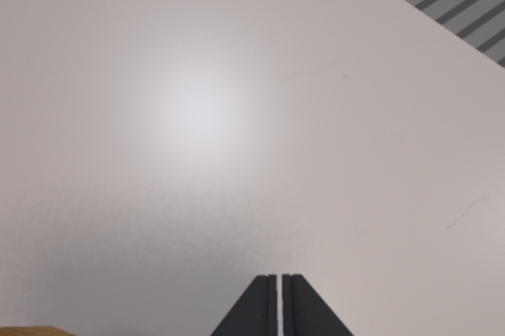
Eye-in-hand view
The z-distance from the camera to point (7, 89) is 13 cm.
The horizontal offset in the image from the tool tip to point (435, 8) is 6 cm to the right.
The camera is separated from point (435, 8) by 16 cm.
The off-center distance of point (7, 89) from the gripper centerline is 8 cm to the left.
